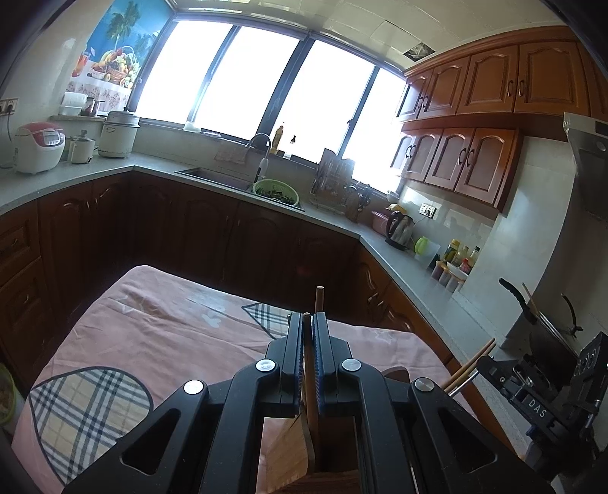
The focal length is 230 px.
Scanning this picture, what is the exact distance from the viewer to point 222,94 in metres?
1.512

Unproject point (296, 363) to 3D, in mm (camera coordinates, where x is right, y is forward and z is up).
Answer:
(-4, 83, -39)

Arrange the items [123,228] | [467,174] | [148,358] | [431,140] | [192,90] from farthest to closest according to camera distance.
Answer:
[192,90] > [431,140] > [123,228] > [467,174] > [148,358]

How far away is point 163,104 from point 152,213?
1.198 meters

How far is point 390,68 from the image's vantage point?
1.480m

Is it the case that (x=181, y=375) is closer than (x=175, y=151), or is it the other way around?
(x=181, y=375)

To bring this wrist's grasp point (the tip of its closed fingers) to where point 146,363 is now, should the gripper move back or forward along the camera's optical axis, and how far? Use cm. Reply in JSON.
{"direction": "forward", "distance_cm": 11.9}

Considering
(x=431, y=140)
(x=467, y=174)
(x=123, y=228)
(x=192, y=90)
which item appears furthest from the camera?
(x=192, y=90)

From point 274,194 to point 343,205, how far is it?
1.712 ft

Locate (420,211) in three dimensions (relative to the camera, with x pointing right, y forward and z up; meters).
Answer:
(0.912, 1.705, 0.398)

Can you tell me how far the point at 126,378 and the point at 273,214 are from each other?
1.119 meters

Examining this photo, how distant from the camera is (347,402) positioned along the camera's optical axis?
0.067 metres

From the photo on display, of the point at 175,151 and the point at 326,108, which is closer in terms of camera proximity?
the point at 175,151

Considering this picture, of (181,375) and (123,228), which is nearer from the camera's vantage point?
(181,375)

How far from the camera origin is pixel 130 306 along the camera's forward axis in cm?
31.8

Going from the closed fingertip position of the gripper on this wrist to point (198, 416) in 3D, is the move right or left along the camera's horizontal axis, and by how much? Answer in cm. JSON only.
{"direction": "left", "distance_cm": 3.3}

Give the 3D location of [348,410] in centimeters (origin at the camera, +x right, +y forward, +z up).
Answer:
(1.4, 6.6, -5.1)

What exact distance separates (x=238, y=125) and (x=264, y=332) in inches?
72.00

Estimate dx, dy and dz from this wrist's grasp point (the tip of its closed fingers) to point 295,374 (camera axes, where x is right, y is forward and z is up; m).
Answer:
(-0.004, -0.053, -0.007)

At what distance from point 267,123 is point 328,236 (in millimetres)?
1126

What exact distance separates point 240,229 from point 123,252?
85.6 cm

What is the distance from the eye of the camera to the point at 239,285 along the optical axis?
1.411 m

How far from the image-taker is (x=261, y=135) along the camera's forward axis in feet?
4.984

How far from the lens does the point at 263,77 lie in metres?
1.495

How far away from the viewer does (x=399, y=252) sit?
52.94 inches

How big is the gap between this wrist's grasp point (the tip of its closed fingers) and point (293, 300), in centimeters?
137.6

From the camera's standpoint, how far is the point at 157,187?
108.1cm
